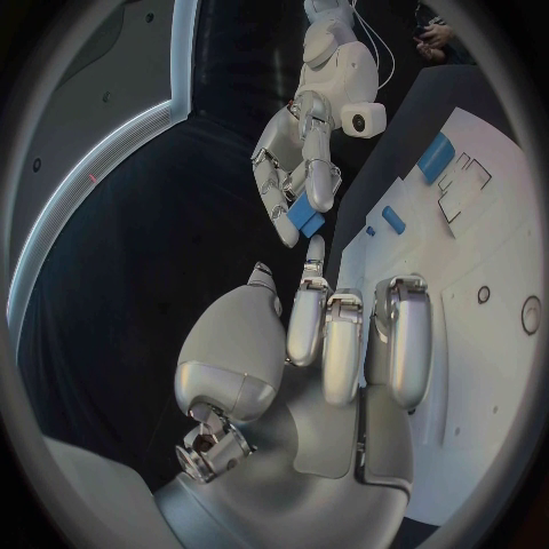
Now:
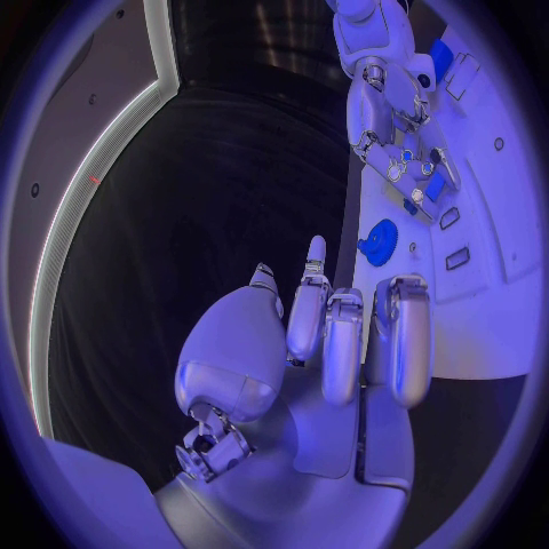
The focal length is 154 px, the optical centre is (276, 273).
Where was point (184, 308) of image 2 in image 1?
[157, 344]
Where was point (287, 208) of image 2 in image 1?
[270, 266]
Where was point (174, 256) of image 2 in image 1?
[154, 289]
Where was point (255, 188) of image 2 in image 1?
[242, 239]
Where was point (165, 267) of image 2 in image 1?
[144, 297]
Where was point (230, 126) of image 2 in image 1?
[228, 168]
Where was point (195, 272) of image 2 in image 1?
[172, 311]
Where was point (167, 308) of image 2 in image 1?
[141, 338]
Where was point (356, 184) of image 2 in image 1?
[336, 263]
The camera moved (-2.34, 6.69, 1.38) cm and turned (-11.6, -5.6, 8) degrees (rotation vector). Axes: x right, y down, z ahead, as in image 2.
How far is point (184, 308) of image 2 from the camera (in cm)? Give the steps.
Same point in image 1: (157, 344)
Lens distortion: too large to triangulate
Depth ≈ 55.0 cm
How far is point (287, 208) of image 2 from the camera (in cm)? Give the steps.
Same point in image 1: (270, 266)
Lens distortion: too large to triangulate
Depth ≈ 67.8 cm
